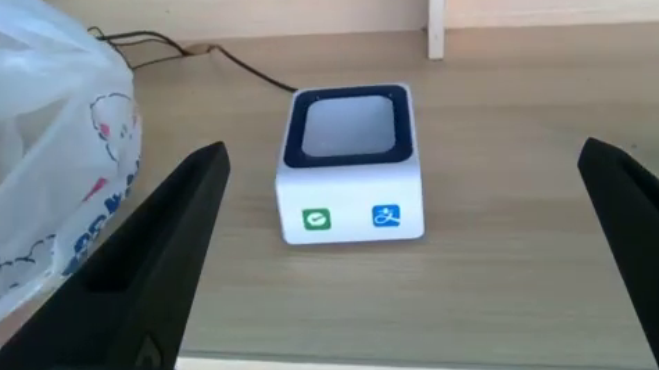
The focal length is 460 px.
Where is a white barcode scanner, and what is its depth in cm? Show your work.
Position in the image: (351, 166)
Edges: (276, 169), (419, 160)
Size in pixels = sqrt((419 - 276)^2 + (169 - 160)^2) = 143 px
Real size: about 9.1 cm
Depth = focal length * real size / size in pixels = 460 * 9.1 / 143 = 29.3 cm
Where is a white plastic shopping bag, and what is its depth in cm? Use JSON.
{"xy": [29, 201], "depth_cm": 29.3}
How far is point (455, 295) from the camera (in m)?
0.273
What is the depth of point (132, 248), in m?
0.085
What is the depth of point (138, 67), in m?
0.614
